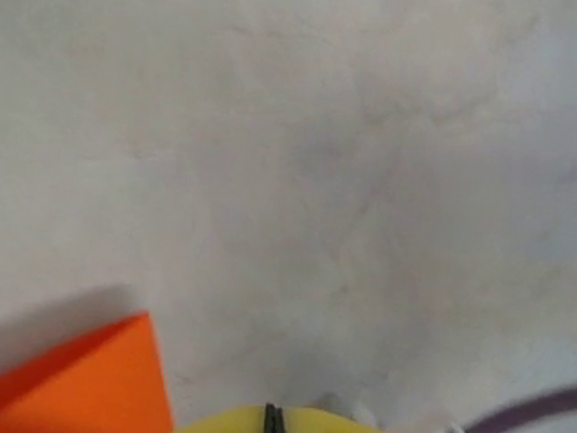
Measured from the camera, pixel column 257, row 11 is 27.4 cm away.
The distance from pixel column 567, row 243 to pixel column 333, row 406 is 30.9 cm.
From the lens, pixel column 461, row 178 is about 41.0 cm away.
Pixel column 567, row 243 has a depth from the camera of 54.5 cm.
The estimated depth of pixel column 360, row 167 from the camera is 32.9 cm.
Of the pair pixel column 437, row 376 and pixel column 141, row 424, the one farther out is pixel column 437, row 376.
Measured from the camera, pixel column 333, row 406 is 31.3 cm away.
